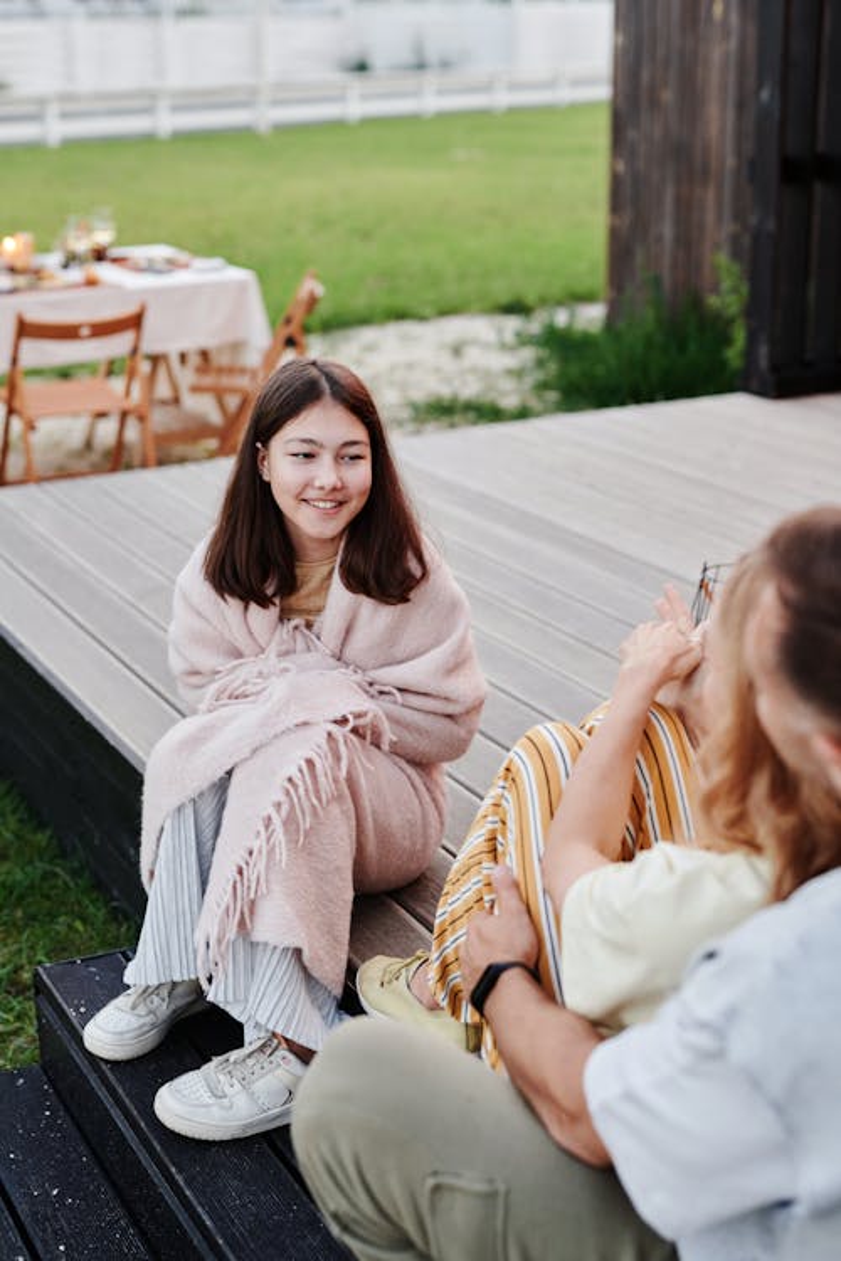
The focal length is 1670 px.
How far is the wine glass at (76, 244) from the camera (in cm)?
658.6
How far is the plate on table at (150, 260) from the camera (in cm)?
666.8
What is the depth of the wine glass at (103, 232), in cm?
676.2
